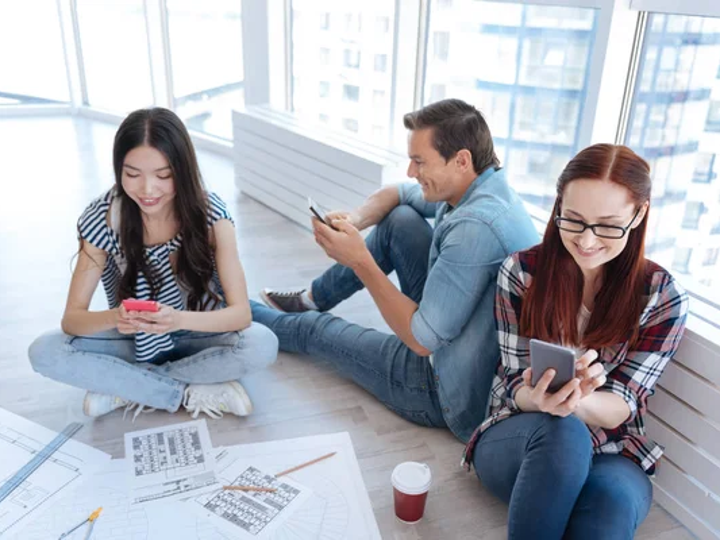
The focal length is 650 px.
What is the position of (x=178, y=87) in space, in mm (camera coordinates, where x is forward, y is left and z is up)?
(4525, 1248, 1263)

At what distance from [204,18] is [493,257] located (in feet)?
11.4

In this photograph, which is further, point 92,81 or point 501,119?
point 92,81

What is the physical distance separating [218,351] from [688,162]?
143 cm

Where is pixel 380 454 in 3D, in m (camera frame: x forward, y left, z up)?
(1.64, -0.05, -0.46)

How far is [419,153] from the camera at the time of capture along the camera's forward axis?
1.61m

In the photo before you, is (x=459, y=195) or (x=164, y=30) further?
(x=164, y=30)

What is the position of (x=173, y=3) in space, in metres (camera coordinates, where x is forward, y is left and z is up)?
(4.26, 1.21, 1.73)

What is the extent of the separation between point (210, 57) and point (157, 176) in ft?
10.1

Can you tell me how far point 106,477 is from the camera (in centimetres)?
147

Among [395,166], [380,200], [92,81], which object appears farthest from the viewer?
[92,81]

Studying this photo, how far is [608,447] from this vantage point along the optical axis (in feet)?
4.40

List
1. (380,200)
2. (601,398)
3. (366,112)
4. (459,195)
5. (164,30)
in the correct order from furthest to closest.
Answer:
(164,30) → (366,112) → (380,200) → (459,195) → (601,398)

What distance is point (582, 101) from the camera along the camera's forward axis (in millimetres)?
2051

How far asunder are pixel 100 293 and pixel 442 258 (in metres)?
1.48

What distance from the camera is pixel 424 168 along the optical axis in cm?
162

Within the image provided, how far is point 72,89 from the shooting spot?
523 cm

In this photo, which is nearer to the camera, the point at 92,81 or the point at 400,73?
the point at 400,73

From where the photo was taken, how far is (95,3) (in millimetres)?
4953

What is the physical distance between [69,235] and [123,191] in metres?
1.50

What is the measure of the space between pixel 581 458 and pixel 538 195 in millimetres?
1475

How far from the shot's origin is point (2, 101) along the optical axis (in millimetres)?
5278

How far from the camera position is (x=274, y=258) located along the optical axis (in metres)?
2.73
